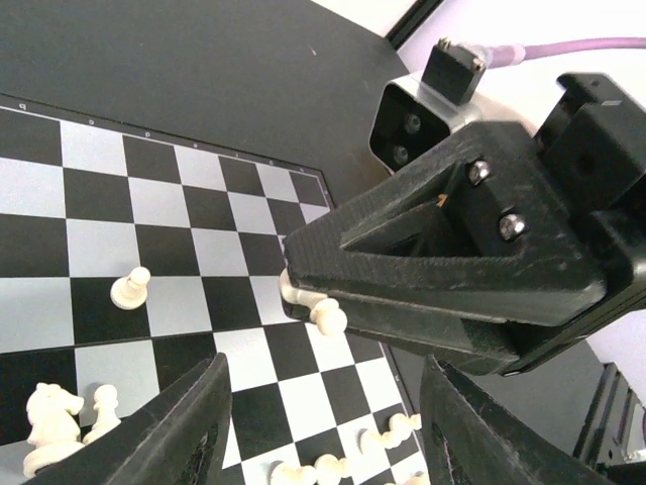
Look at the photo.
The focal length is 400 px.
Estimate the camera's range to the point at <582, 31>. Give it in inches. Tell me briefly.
Roughly 24.5 inches from the viewpoint.
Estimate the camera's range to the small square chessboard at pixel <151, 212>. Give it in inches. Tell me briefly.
Roughly 8.7 inches from the viewpoint.
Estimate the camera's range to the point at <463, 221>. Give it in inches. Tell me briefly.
Roughly 5.1 inches from the viewpoint.
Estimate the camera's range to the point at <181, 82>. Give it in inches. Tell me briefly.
Roughly 12.5 inches from the viewpoint.
